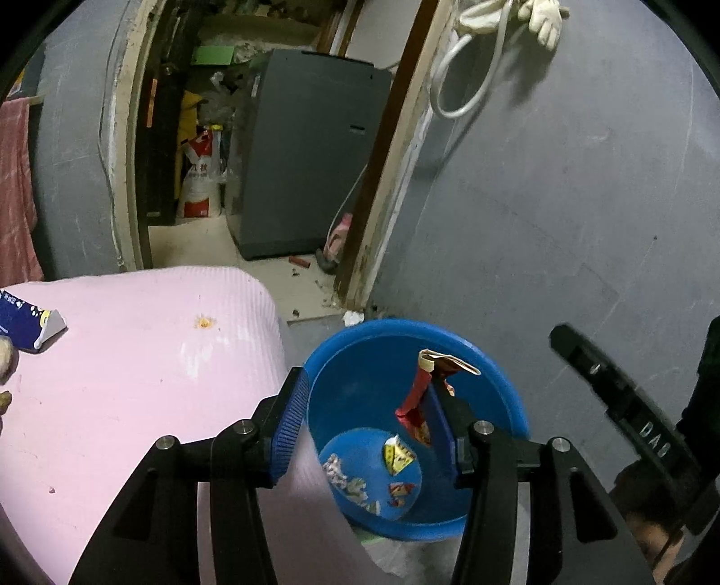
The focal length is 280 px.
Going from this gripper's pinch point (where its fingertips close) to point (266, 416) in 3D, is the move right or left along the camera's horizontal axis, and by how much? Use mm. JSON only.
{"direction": "left", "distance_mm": 31}

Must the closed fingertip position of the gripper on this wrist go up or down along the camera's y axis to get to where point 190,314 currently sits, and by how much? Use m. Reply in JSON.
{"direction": "up", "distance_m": 0.027}

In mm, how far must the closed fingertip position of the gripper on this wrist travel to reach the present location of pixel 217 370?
87

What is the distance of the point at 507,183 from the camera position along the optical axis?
1.811 feet

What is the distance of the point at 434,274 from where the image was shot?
812 mm

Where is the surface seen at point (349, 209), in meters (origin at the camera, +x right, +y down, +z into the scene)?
(-0.051, -0.404, 1.135)

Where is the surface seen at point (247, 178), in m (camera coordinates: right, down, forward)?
(-0.404, -0.441, 0.845)

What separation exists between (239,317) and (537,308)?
0.598 m

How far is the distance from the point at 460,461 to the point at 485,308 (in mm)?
667

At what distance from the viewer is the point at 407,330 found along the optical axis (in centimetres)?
36.1

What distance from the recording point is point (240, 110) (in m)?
0.885

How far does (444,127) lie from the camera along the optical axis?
642 mm

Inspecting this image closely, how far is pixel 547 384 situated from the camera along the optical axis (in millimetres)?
517

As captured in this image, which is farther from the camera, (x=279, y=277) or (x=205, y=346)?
(x=279, y=277)

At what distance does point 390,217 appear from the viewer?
80.0cm

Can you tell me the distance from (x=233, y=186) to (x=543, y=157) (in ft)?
3.772

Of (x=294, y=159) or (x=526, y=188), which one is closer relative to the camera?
(x=526, y=188)

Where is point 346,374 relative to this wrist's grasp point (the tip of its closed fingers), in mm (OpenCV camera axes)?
(-21, 61, 235)

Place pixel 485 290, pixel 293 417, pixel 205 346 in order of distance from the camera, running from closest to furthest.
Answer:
pixel 293 417 → pixel 205 346 → pixel 485 290

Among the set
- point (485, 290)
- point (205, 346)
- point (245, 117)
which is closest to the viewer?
point (205, 346)

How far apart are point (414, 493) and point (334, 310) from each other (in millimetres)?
704

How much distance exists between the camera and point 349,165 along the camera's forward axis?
3.318ft

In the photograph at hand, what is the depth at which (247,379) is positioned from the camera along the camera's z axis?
0.489ft

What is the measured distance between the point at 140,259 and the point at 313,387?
620mm

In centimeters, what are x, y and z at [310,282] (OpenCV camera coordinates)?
(-20.4, -8.3, 108.8)

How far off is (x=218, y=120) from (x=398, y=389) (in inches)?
60.62

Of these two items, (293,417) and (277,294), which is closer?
(293,417)
